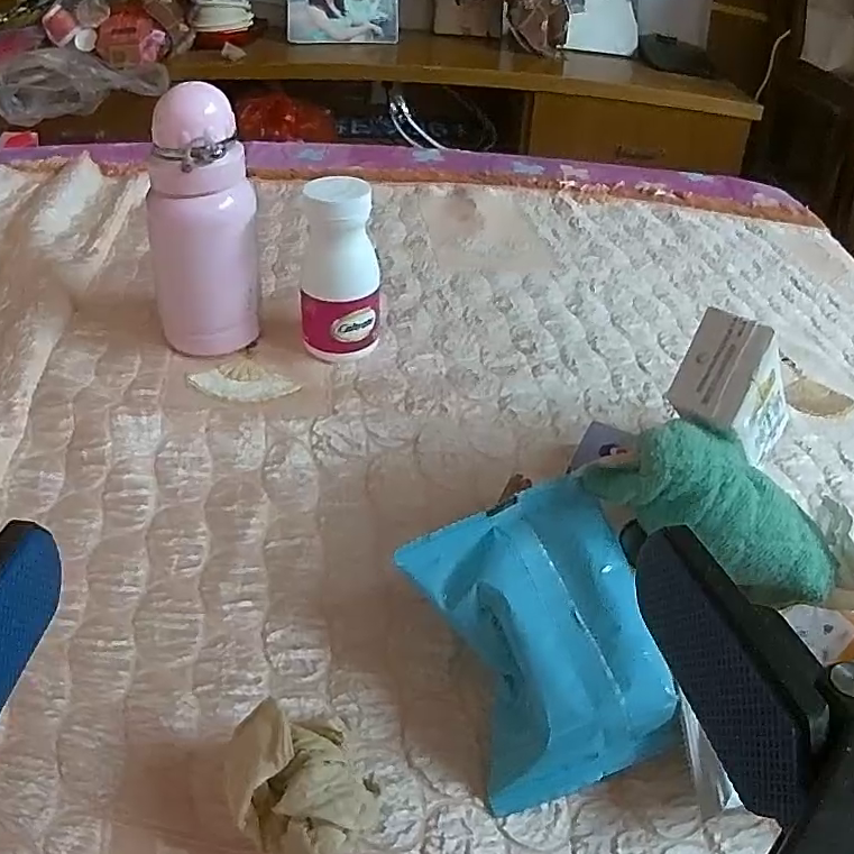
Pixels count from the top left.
If the photo were cut along a vertical line running between the blue wipes pack and the pink bottle seen at x=199, y=205, which piece would hold the blue wipes pack, the left or right one?
Right.
Passing an item from the spot of the white pill bottle seen at x=342, y=276 to the spot of the blue wipes pack, which image direction does it move: left or right?
Right.
When painting this scene from back to front, would the blue wipes pack be painted after the pink bottle seen at x=199, y=205?
Yes.
If the image were mirrored left to right before planning, on which side, left or right, would the pink bottle seen at x=199, y=205 appear?
Right.
To centre the green cloth seen at x=691, y=479 in a zoomed-in view, which direction should the image itself be dragged, left or right?
Left.
Relative to the green cloth seen at x=691, y=479, is the camera's pointing error a rightward one?
No.
